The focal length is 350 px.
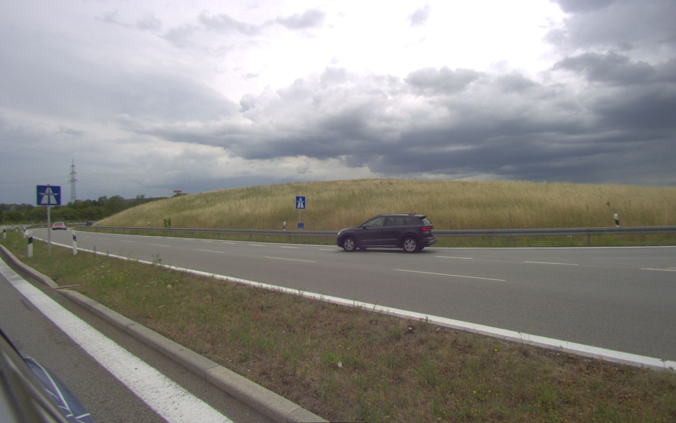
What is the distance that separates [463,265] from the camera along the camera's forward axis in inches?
394

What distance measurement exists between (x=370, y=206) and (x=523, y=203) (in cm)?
1210

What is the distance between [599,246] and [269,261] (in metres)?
13.4

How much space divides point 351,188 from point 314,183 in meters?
18.5

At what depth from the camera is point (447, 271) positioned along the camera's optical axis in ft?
29.6

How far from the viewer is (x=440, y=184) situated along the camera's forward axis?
40.9 m

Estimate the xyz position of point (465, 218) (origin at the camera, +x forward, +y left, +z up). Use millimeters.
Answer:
(21860, -8290, -503)

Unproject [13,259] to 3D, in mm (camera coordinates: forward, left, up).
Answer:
(13072, 11869, -1770)

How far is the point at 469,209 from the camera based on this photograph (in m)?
23.7

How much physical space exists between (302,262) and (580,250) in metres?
10.6

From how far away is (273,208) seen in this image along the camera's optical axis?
3671 cm

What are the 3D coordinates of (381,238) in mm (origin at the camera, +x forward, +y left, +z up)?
(14452, -1987, -1131)

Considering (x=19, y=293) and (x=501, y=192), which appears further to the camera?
(x=501, y=192)

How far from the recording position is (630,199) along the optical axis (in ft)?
77.9

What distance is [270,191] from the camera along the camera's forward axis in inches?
2142

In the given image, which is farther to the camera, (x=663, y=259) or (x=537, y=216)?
(x=537, y=216)

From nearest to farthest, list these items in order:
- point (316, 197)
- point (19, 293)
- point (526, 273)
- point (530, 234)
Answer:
point (19, 293) < point (526, 273) < point (530, 234) < point (316, 197)

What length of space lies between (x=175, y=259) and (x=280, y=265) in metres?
4.64

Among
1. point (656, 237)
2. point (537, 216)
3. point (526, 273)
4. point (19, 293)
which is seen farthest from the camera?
point (537, 216)

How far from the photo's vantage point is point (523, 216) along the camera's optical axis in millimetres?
20893

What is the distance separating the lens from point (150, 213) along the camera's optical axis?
168 feet

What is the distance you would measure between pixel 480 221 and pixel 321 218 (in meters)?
13.2

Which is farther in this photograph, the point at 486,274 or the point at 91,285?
the point at 486,274
